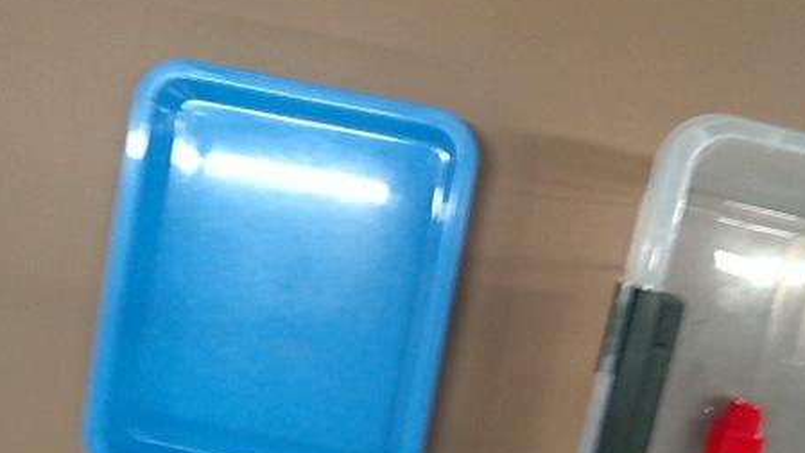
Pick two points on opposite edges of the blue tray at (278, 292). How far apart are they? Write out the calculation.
Actual span ≈ 26.9 cm
Edge pixels: (106, 263), (448, 328)
Apparent span = √((448 - 106)² + (328 - 263)²) = 348 px
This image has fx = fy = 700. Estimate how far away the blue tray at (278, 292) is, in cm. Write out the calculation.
Depth = focal length · actual span / apparent span = 700 · 26.9 / 348 = 54.1 cm
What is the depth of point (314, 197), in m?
0.550
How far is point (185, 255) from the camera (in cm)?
55.5
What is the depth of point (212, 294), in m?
0.558
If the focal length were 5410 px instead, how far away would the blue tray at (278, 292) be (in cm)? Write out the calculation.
Depth = focal length · actual span / apparent span = 5410 · 26.9 / 348 = 418.2 cm
